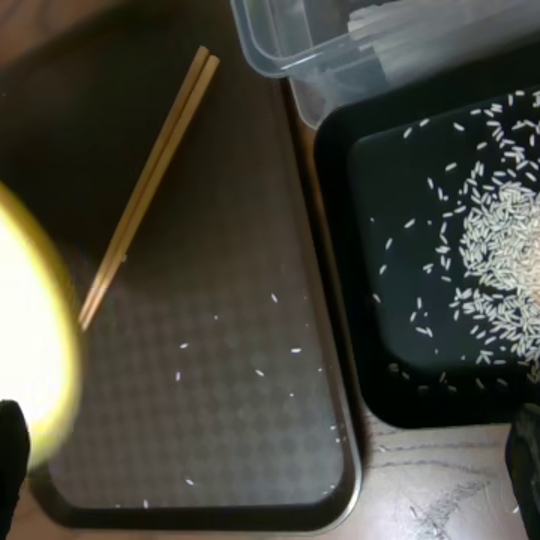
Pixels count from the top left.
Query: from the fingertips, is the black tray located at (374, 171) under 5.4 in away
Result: no
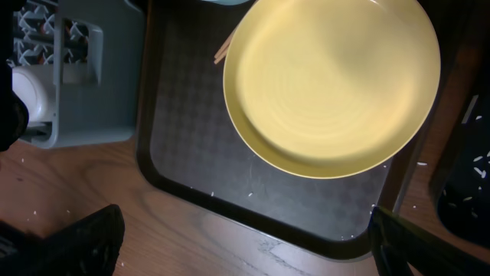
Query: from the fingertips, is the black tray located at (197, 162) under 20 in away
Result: yes
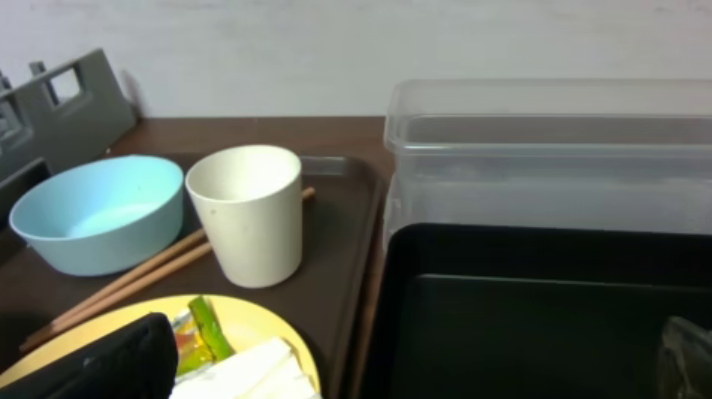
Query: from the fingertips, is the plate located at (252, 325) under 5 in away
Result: no
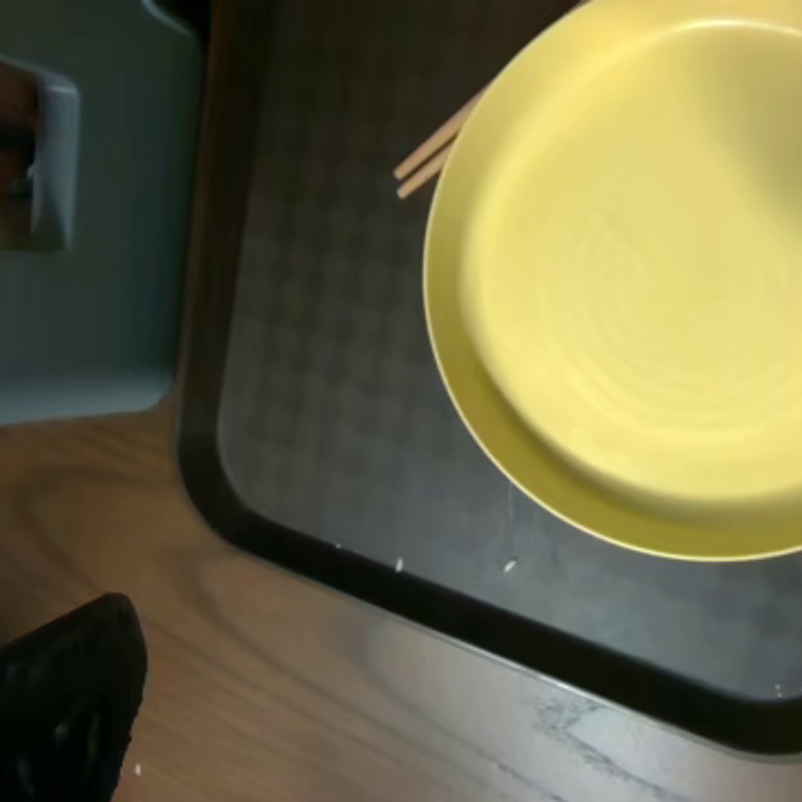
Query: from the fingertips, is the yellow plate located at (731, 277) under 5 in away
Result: no
